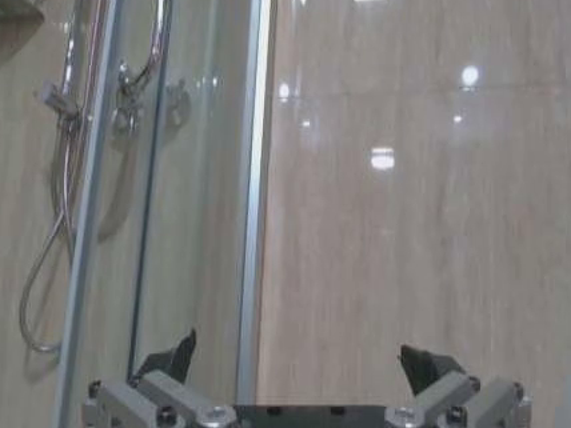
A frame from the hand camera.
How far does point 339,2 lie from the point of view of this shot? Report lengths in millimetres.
962 mm.

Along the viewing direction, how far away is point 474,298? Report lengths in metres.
0.780 m.

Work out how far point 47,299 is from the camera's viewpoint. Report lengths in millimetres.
990 mm.

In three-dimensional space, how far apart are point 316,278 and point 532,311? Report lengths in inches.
15.2 in.

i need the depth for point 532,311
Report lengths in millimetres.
753 mm.

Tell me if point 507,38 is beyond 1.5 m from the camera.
No.

